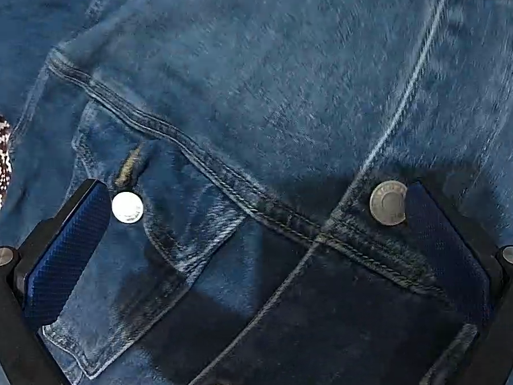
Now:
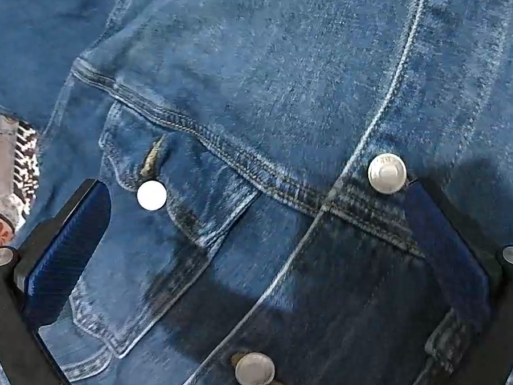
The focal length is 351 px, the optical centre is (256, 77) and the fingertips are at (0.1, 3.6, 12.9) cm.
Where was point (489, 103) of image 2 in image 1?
[504, 130]
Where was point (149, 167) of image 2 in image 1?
[125, 178]
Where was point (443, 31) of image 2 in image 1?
[460, 48]
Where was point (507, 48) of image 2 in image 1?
out of view
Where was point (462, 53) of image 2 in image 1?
[478, 74]
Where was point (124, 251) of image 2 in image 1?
[98, 263]
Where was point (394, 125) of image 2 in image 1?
[401, 149]
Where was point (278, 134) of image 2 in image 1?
[271, 152]
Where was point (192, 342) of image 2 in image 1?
[169, 369]
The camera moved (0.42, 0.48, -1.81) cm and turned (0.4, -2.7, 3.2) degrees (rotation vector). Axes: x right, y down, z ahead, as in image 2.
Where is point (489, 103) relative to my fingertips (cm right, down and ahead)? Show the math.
Match in image 1: (504, 130)
Lens distortion: too large to triangulate
Depth: about 12.3 cm
Right of the camera: about 9.7 cm
Down from the camera: about 1.1 cm
From the fingertips = (right, down, depth) - fingertips = (9.7, 1.1, 12.3) - (0.1, 3.6, 12.9) = (9.6, -2.5, -0.6) cm
Between the fingers? no
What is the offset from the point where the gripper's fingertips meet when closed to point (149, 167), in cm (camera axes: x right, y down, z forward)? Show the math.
Match in image 1: (125, 178)
Lens distortion: too large to triangulate
Depth: about 18.6 cm
Right of the camera: about -6.0 cm
Down from the camera: about 5.1 cm
From the fingertips = (right, down, depth) - fingertips = (-6.0, 5.1, 18.6) - (0.1, 3.6, 12.9) = (-6.1, 1.5, 5.7) cm
Between the fingers? no
